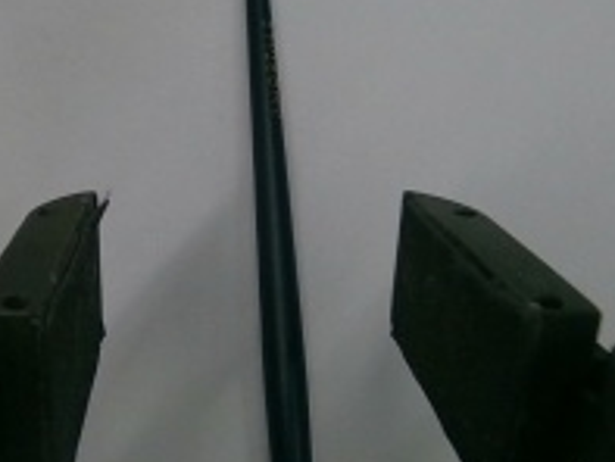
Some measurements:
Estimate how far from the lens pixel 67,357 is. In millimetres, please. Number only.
77
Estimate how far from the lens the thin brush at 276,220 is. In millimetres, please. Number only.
139
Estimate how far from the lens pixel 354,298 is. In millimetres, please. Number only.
141
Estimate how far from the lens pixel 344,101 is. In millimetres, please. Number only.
150
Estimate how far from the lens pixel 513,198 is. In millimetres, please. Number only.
148
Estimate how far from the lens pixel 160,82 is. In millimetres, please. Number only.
148
